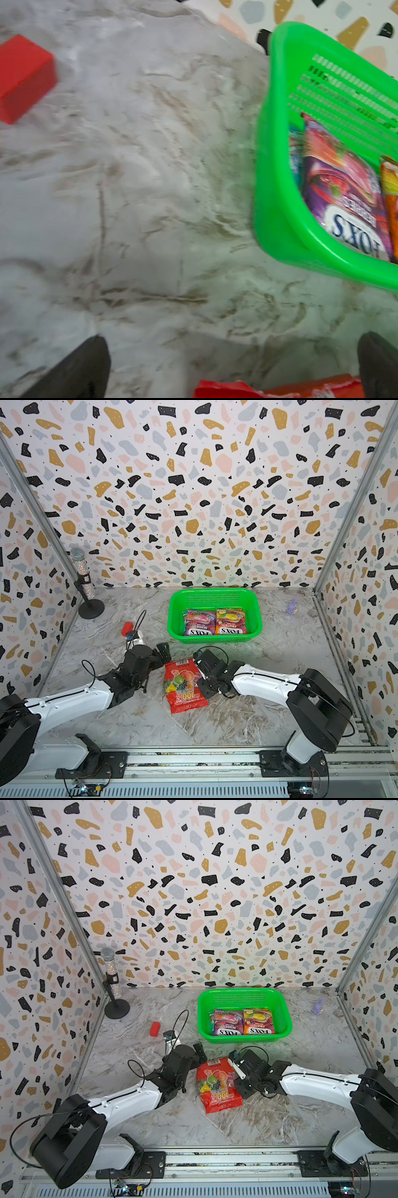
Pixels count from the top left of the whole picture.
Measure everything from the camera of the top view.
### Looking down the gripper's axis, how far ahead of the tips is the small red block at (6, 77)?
Around 13.6 centimeters

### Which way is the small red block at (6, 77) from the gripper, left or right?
Left

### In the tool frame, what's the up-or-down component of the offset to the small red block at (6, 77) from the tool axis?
Up by 7.8 centimeters

